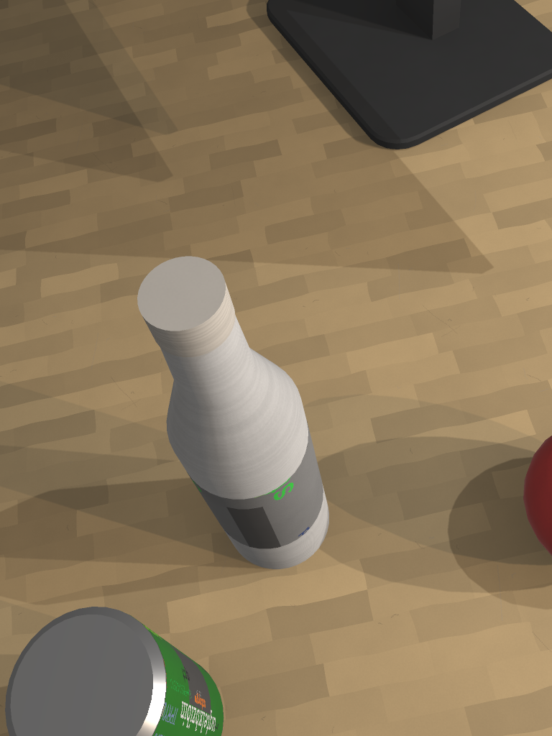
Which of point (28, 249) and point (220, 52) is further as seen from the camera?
point (220, 52)

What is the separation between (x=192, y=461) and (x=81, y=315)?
26.0 centimetres

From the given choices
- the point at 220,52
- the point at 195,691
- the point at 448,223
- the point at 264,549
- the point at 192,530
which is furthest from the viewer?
the point at 220,52

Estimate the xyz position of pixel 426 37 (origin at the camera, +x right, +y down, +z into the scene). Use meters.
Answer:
(0.120, -0.264, 0.628)

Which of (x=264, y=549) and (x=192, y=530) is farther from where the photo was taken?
(x=192, y=530)

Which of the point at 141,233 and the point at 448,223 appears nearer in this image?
the point at 448,223

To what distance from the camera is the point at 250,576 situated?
1.459 feet

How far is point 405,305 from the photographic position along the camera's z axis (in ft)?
1.701

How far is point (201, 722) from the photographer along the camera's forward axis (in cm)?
36.2

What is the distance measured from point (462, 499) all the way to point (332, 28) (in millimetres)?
413

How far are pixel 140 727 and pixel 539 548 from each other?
0.238 meters

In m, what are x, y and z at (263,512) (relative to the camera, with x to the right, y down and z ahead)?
(-0.006, 0.066, 0.362)

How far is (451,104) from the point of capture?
58.8 cm

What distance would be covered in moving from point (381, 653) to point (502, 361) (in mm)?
192

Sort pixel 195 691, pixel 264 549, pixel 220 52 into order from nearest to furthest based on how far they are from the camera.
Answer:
pixel 195 691 → pixel 264 549 → pixel 220 52

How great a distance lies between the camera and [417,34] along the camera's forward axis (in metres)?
0.631

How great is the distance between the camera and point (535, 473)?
39.6 cm

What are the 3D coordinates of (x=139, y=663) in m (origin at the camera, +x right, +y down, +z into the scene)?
(-0.054, 0.117, 0.310)

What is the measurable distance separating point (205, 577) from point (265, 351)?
151 millimetres

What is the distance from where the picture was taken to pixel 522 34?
2.014ft

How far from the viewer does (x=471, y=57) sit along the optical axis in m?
0.609

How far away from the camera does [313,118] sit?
615mm
